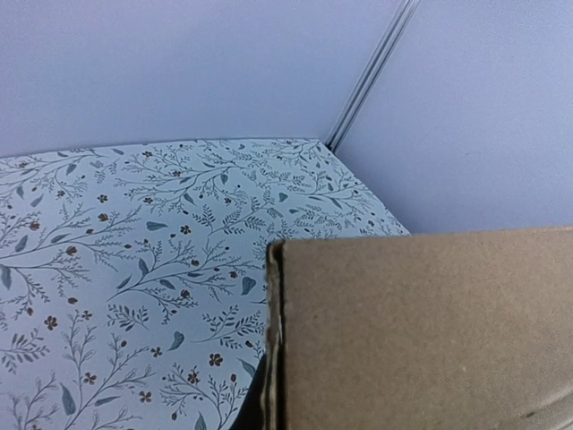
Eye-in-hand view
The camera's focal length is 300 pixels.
Question: Point column 470, row 144 is how far from the camera?
Answer: approximately 59.8 cm

Question: Calculate the distance from point column 470, row 144 to point column 264, row 23.
Answer: approximately 51.4 cm

Question: Kindly provide the distance between point column 298, row 310 and point column 55, row 173.
Answer: approximately 51.5 cm

Question: In this image, which is closer: point column 55, row 173 or point column 354, row 331?
Answer: point column 354, row 331

Question: Assess if point column 298, row 310 is at a larger distance from the camera than point column 154, row 312. (yes/no)
Answer: no

Question: Between point column 511, row 284 and point column 264, row 23, which is further from where the shot was taken?
Answer: point column 264, row 23

